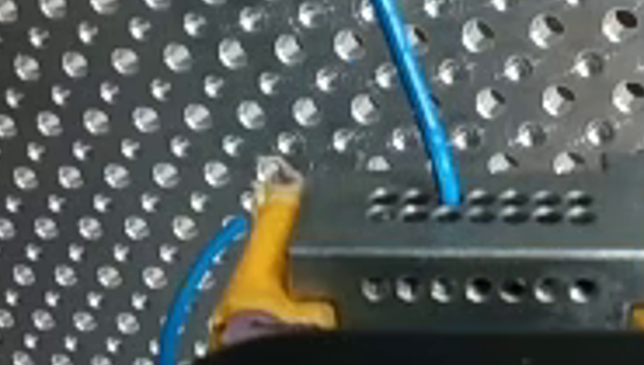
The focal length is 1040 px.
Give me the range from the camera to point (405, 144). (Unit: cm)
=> 34.2
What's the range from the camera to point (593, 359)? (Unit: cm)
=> 8.4
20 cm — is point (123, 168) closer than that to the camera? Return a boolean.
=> False
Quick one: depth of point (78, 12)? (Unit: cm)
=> 37.5
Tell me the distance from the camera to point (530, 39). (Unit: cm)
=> 30.1
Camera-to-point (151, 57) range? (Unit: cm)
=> 37.1
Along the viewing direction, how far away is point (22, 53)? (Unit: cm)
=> 39.5
